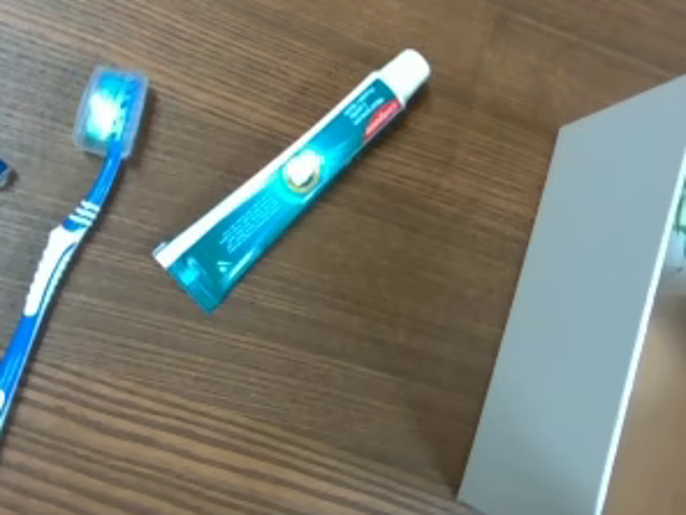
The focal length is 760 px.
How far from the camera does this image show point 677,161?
0.874ft

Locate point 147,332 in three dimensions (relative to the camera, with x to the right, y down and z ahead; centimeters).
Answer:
(-8.2, 3.1, 31.2)

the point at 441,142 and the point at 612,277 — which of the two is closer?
the point at 612,277

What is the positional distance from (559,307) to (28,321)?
8.42 inches

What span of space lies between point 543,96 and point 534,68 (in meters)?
0.014

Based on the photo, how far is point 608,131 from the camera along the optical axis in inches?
12.61

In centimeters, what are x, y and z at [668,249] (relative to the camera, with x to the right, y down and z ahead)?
(12.4, -0.3, 28.8)

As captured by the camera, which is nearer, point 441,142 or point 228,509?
point 228,509

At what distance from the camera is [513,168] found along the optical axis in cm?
36.2

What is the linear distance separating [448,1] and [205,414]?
221mm

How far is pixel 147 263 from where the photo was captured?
0.314 m

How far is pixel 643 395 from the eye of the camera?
370 mm

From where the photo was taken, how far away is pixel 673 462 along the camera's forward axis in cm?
37.2

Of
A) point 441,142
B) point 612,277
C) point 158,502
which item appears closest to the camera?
point 612,277

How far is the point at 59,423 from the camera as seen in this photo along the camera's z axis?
30.1 centimetres

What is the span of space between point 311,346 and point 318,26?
0.473ft

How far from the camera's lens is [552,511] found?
0.271m

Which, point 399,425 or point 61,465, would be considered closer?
point 61,465

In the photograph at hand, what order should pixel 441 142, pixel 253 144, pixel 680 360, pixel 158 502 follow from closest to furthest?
pixel 158 502, pixel 253 144, pixel 441 142, pixel 680 360

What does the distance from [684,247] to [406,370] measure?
0.417ft

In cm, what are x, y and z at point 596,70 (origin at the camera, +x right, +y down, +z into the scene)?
(12.7, -9.3, 37.8)

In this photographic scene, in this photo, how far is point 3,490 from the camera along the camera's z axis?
294 mm

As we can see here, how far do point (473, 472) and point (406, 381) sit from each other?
0.164 feet
